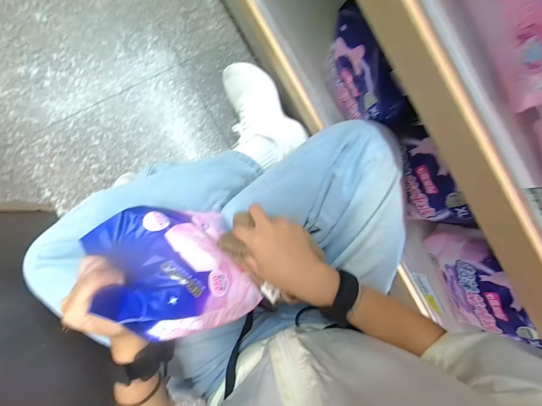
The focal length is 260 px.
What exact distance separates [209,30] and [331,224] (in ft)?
1.802

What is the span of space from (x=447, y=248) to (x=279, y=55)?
43.9 cm

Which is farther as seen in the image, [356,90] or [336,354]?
[356,90]

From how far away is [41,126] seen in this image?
544 mm

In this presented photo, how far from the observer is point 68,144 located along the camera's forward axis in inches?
21.55

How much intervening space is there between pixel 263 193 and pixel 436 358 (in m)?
0.287

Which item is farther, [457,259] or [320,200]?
[457,259]

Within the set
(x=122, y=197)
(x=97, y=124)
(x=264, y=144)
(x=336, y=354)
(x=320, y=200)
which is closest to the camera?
(x=336, y=354)

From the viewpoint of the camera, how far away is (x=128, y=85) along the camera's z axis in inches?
22.56

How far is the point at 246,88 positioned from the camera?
521mm

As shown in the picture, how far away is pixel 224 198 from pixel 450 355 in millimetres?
354

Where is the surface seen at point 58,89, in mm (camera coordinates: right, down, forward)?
(-448, -240, 552)

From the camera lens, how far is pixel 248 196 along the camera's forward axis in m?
0.415

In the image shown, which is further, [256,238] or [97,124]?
[97,124]

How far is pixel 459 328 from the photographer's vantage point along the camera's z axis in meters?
0.444

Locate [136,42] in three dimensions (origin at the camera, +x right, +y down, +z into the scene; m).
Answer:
(-0.299, -0.359, 0.583)

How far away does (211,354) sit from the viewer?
0.412 metres

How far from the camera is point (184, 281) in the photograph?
0.883 ft

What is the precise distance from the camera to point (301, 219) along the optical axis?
377 millimetres

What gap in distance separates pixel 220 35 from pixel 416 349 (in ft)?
2.300

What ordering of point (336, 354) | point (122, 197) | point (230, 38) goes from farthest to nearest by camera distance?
point (230, 38) → point (122, 197) → point (336, 354)

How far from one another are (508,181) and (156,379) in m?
0.408

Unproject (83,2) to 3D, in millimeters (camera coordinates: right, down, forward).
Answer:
(-408, -437, 569)
